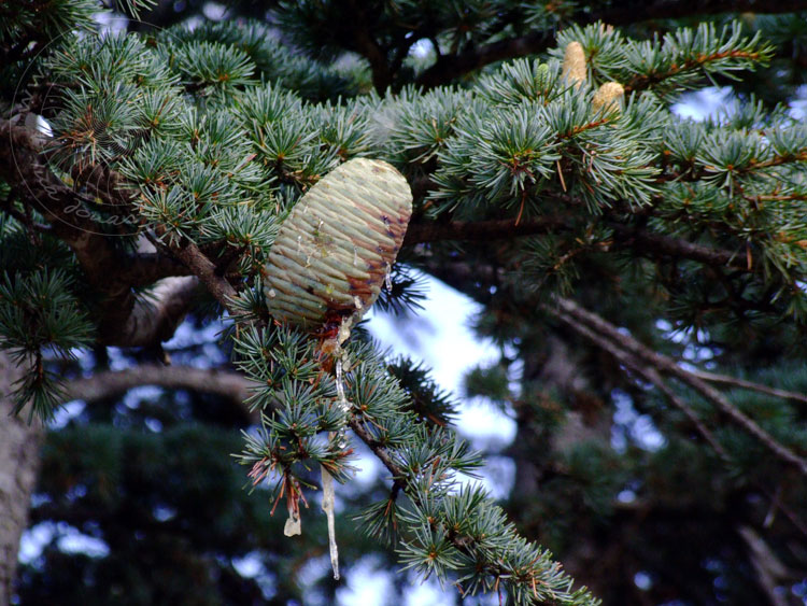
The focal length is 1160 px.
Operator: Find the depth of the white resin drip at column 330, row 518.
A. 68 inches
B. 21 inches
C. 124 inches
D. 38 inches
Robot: B.
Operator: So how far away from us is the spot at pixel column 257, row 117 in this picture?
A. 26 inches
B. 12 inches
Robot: A.
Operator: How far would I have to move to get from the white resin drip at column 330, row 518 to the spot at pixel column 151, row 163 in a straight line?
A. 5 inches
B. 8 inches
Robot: B.
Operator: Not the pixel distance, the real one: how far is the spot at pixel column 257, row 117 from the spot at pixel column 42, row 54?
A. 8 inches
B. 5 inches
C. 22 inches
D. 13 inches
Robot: B.
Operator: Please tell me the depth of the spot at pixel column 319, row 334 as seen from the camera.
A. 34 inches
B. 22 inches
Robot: B.
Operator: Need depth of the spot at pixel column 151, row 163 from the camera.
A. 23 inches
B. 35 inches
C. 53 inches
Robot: A.
